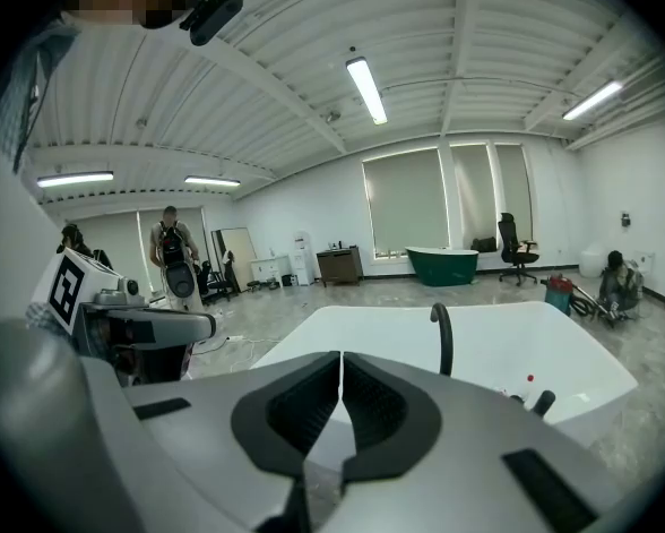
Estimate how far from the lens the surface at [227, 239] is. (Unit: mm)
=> 4938
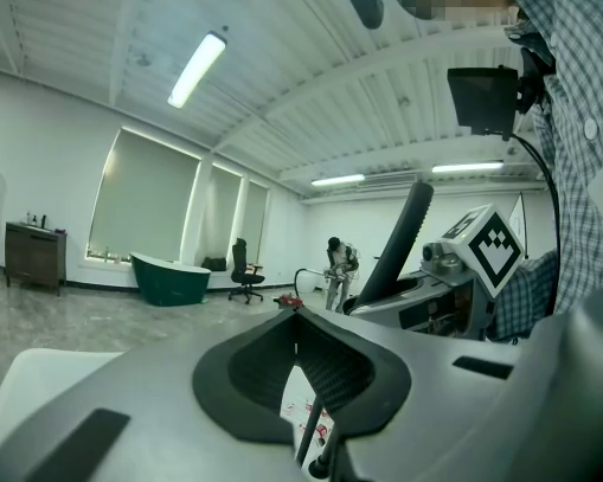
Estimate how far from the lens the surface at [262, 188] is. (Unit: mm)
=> 4823
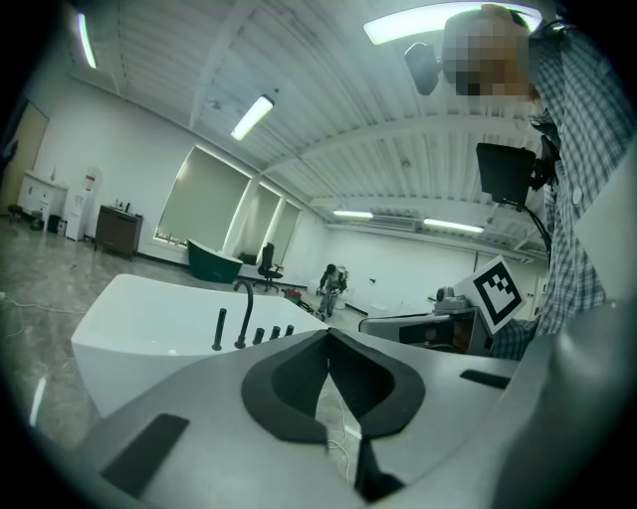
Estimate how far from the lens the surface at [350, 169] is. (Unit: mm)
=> 3003
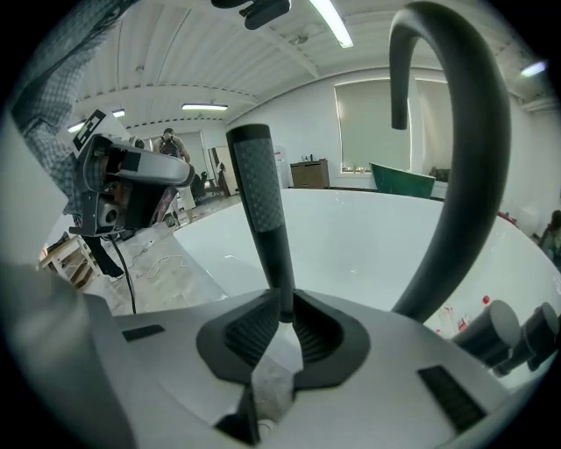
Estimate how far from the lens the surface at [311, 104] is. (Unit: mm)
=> 2934
